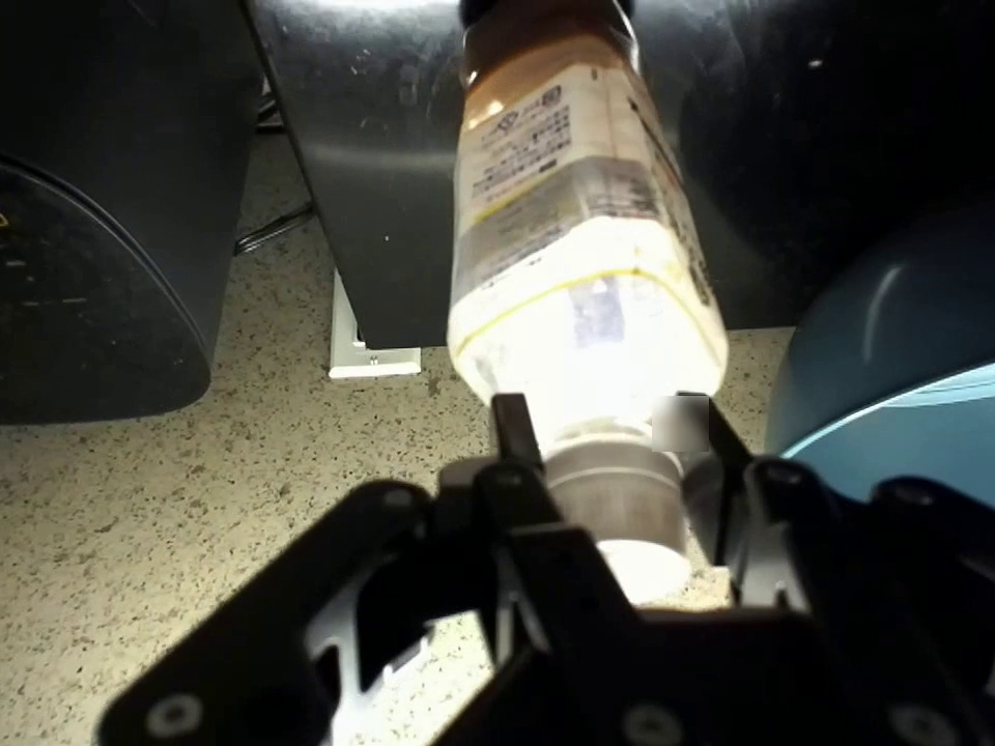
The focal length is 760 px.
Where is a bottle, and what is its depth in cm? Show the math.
Location: (579, 224)
Edge pixels: (446, 338), (705, 264)
Size in pixels = sqrt((705 - 446)**2 + (338 - 264)**2) = 269 px
True size ~ 6.6 cm
Depth = focal length * true size / size in pixels = 760 * 6.6 / 269 = 18.6 cm
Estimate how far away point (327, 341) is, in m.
0.585
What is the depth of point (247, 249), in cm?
58.3
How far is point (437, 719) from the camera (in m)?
0.462
